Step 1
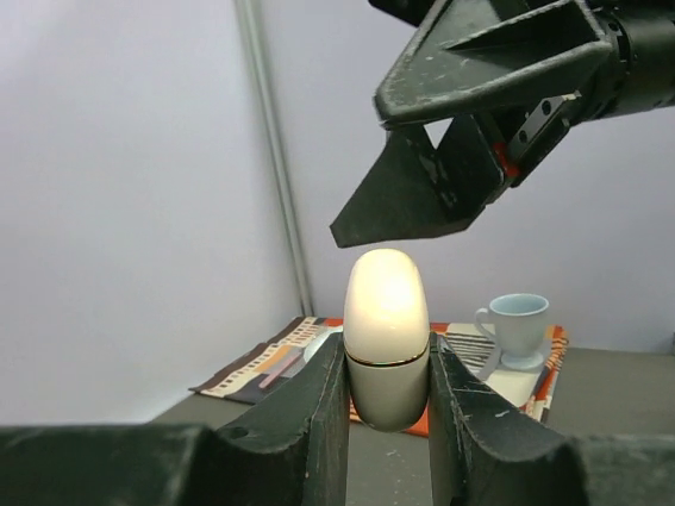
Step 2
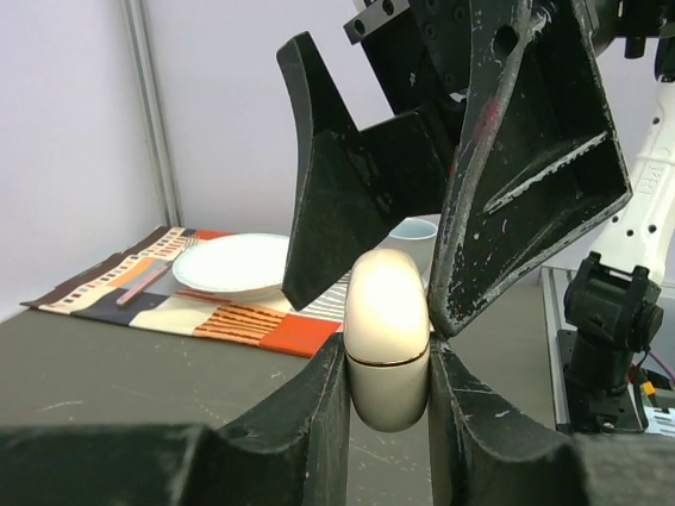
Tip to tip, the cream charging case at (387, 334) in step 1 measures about 0.051 m.
